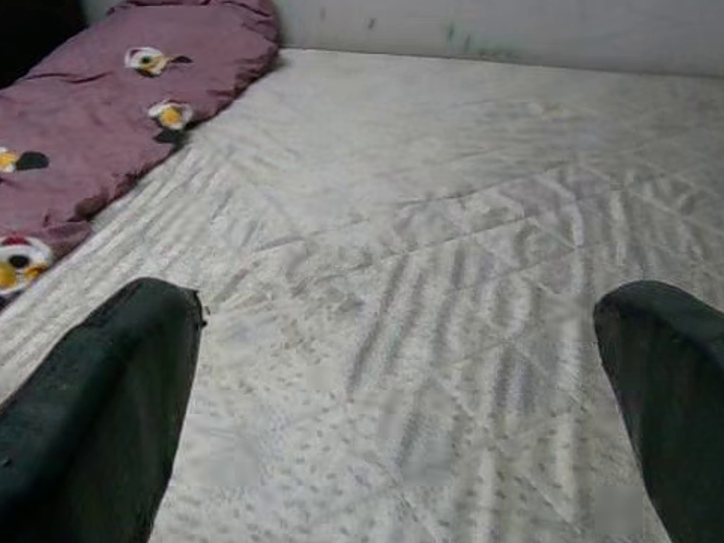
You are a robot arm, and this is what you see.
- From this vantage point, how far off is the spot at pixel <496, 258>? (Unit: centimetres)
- 76.2 cm or so.
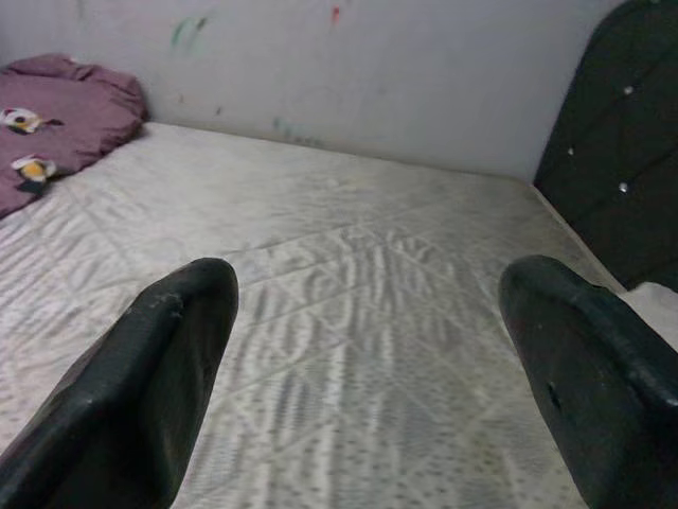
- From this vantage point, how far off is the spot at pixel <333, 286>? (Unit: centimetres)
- 75.5 cm or so.
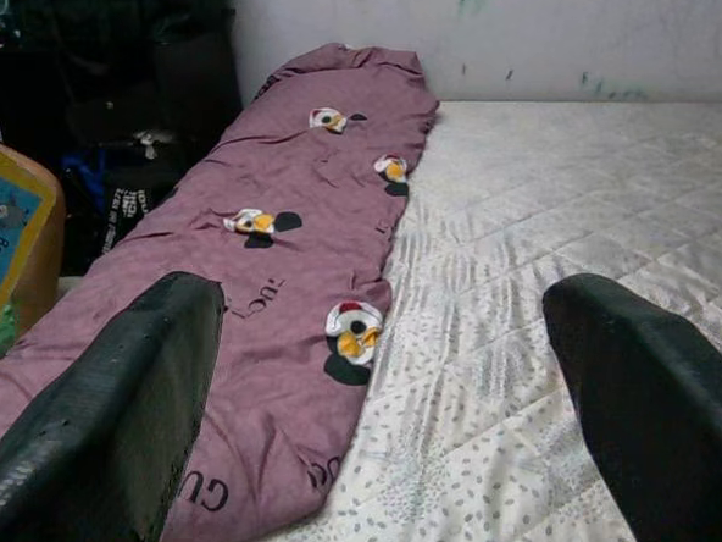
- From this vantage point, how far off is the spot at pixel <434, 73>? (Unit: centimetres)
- 135.3 cm or so.
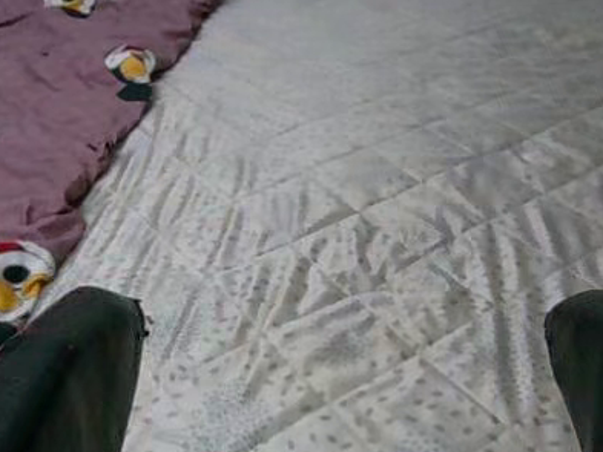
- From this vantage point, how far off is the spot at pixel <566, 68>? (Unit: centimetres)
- 96.7 cm or so.
